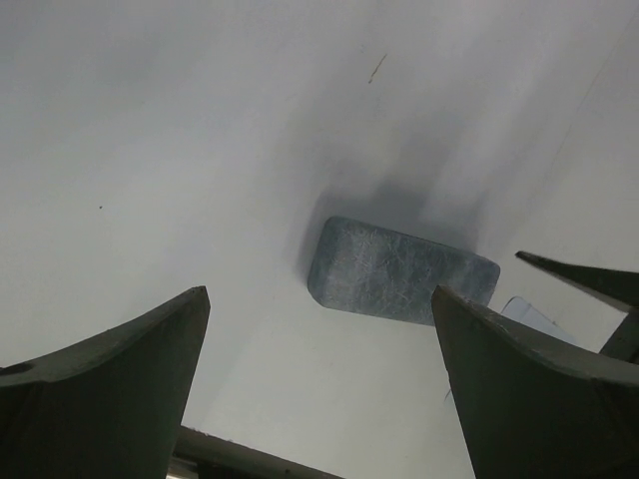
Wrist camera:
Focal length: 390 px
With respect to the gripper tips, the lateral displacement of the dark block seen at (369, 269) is 0.037 m right.
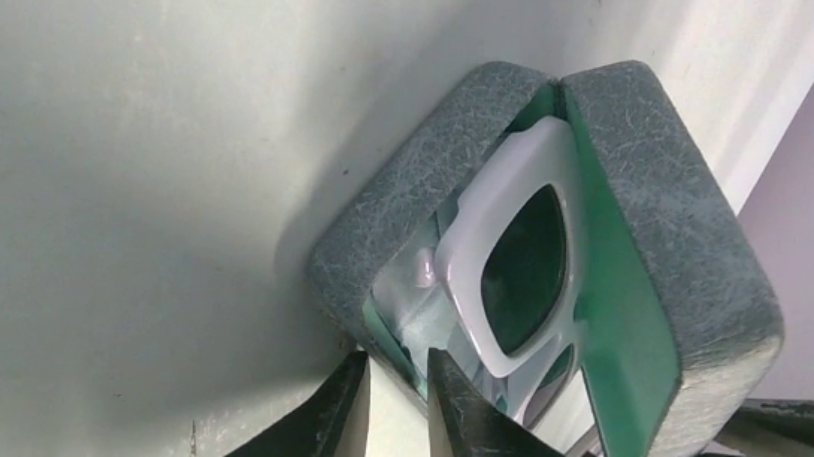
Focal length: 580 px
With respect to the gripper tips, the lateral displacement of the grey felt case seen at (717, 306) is 0.057 m right.
